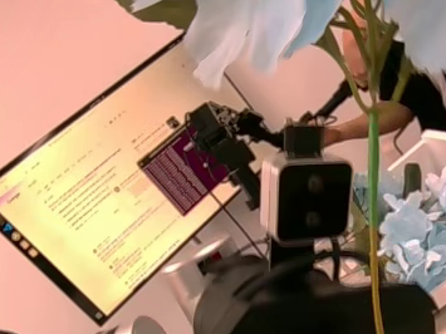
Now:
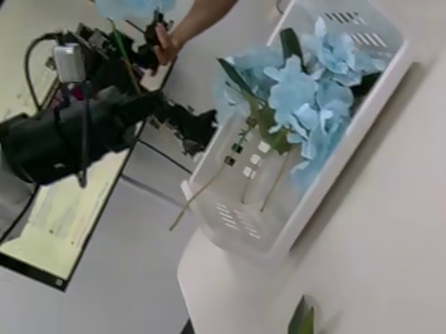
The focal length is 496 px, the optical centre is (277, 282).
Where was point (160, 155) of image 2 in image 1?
[235, 230]
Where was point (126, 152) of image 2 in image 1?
[208, 216]
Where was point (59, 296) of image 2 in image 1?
[92, 327]
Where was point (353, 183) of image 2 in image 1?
[439, 333]
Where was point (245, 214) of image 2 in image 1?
hidden
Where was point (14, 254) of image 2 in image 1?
[69, 276]
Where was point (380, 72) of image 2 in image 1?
out of view
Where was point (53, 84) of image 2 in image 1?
[165, 140]
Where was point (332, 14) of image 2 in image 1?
out of view
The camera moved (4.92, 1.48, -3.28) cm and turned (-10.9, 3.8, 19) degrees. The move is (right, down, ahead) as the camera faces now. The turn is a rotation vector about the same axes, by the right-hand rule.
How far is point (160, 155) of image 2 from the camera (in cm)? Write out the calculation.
In image 1: (235, 230)
Lens distortion: small
With the camera's turn undone = (235, 230) rotated by (10.9, -3.8, -19) degrees = (169, 155)
Parallax in x = 169 - 160 = 9 px, too small to triangulate
Depth by eye ≈ 238.3 cm
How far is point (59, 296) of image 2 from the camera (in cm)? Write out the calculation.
In image 1: (92, 327)
Lens distortion: small
With the camera's turn undone = (92, 327) rotated by (10.9, -3.8, -19) degrees = (66, 298)
Parallax in x = 66 - 59 = 7 px, too small to triangulate
Depth by eye ≈ 254.5 cm
